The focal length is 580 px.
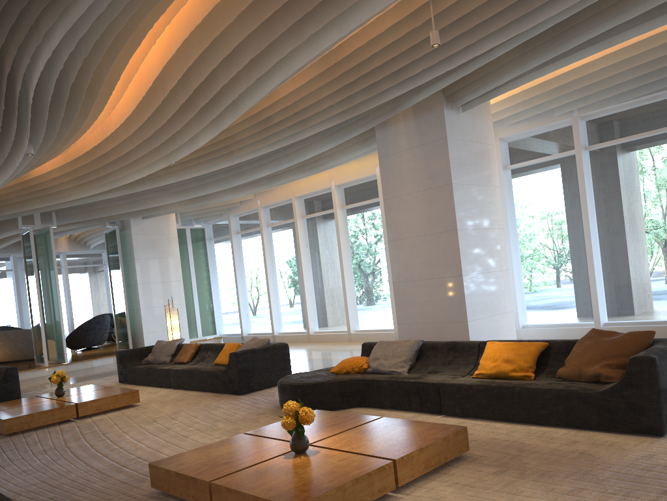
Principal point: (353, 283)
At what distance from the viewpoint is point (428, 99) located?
7941 mm

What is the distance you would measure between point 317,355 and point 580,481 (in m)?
8.03

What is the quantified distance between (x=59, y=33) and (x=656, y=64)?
707cm

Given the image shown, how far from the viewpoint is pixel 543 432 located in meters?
4.45

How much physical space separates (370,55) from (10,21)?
3617 millimetres

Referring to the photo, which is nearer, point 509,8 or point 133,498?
point 133,498

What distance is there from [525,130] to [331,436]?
7129 millimetres

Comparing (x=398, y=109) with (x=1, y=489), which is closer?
(x=1, y=489)

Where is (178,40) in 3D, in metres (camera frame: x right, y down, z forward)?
(-1.79, -2.49, 5.90)

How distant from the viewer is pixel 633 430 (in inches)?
163

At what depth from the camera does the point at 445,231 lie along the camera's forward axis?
7.92 m

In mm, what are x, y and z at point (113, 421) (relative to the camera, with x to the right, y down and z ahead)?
(-2848, 1626, 6858)

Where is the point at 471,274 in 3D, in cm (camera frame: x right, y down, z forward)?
(162, -13, 794)

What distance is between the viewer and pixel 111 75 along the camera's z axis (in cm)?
692

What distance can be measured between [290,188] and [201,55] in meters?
7.45

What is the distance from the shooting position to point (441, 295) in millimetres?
8052

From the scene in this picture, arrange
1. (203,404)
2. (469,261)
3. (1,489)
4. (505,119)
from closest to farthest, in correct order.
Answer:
(1,489) < (203,404) < (469,261) < (505,119)

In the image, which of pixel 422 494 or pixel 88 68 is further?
pixel 88 68

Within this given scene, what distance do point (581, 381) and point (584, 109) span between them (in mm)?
5643

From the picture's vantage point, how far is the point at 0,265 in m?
19.1

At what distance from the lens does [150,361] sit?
9988 millimetres

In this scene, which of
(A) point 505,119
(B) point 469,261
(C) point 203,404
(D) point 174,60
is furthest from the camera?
(A) point 505,119

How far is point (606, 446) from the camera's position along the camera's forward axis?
13.0 feet
